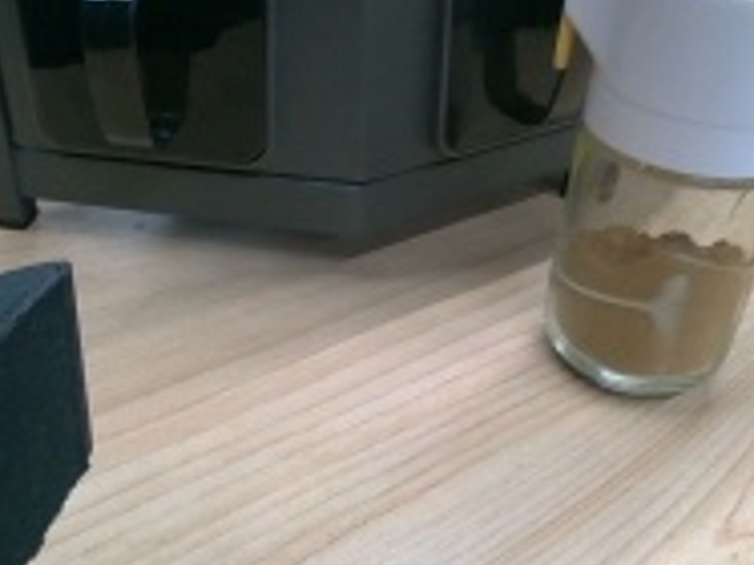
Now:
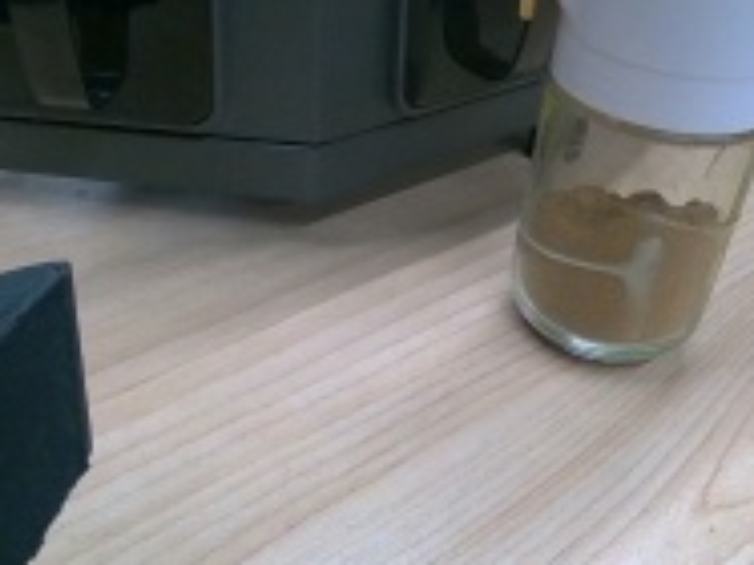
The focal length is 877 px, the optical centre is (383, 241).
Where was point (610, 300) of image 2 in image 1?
[638, 334]
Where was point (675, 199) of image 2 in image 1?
[702, 240]
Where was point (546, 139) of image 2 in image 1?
[579, 181]
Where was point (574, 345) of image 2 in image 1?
[603, 377]
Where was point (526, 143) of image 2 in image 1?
[560, 184]
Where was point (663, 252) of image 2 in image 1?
[689, 289]
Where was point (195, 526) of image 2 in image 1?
[244, 537]
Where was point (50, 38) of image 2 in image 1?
[119, 82]
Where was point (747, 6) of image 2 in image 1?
out of view
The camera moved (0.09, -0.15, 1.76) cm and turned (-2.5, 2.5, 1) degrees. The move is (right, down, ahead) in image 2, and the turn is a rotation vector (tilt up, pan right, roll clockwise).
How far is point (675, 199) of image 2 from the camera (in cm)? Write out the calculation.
Match in image 1: (702, 240)
Lens distortion: small
With the camera's turn undone = (702, 240) rotated by (2.5, -2.5, -1) degrees = (659, 197)
Shift in x = 659 - 675 = -16 px
Pixels from centre = 659 - 383 = 276 px
Depth = (focal length · move right - pixels from centre · move ahead) / shift = (877 · 0.09 - 276 · 1.76) / (-16) = (78.93 - 485.76) / (-16) = -406.83 / (-16) = 25.4 cm
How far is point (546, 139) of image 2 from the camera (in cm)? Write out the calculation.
Match in image 1: (579, 181)
Lens distortion: small
With the camera's turn undone = (579, 181) rotated by (2.5, -2.5, -1) degrees = (538, 140)
Shift in x = 538 - 546 = -8 px, too small to triangulate
Estimated depth ≈ 27.1 cm
